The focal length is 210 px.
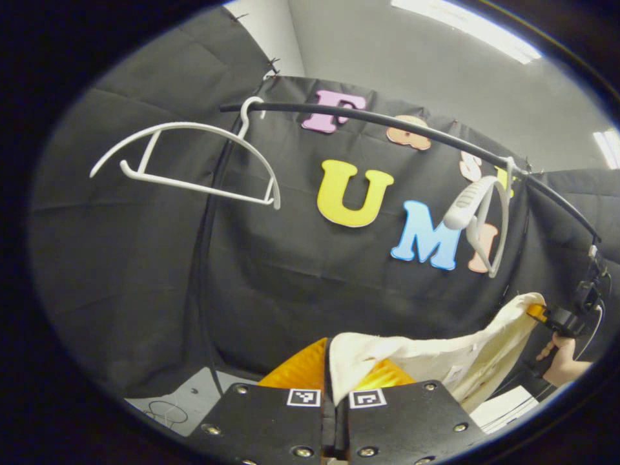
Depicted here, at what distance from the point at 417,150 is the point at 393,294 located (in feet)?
2.638

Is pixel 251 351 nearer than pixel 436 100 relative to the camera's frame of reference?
Yes

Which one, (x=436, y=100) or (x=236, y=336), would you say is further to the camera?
(x=436, y=100)

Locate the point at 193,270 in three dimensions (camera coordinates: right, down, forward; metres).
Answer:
(-0.594, 0.209, 0.911)

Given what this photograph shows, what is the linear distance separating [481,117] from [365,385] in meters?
2.413

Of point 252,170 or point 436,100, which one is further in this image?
point 436,100

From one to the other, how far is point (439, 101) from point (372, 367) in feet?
7.149

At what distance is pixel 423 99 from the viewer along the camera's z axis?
1266mm

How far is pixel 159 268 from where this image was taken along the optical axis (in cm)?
69.4

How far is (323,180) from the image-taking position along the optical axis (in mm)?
895

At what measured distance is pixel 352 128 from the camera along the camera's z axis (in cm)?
90.0

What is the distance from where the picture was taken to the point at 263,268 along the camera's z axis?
0.882 m

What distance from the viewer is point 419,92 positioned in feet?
4.171

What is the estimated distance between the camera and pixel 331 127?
0.912 meters

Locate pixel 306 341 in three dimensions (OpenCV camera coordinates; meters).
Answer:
(-0.031, 0.595, 0.866)

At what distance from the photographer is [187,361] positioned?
83.1 cm

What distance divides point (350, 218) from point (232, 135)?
69.7 centimetres

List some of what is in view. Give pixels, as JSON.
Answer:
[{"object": "cream garment", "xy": [436, 358]}, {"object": "hanger", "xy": [480, 216]}]
